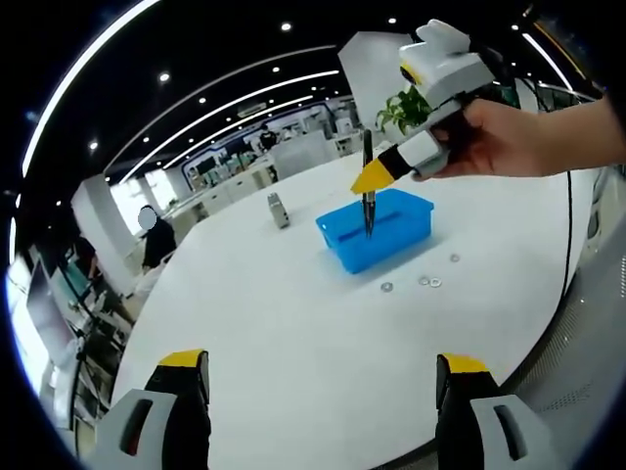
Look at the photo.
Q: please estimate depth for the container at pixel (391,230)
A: approximately 27.5cm
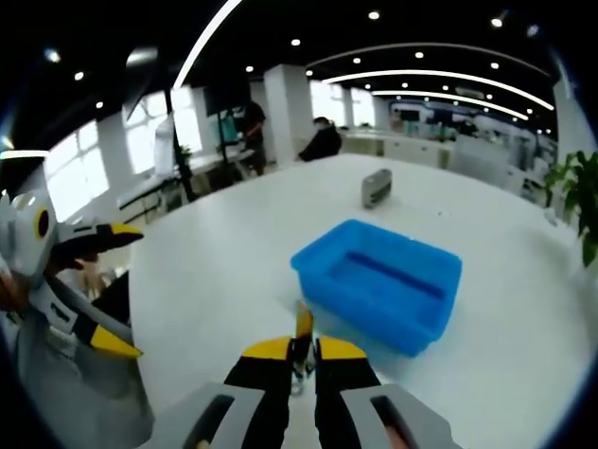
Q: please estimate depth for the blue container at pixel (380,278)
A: approximately 24.1cm
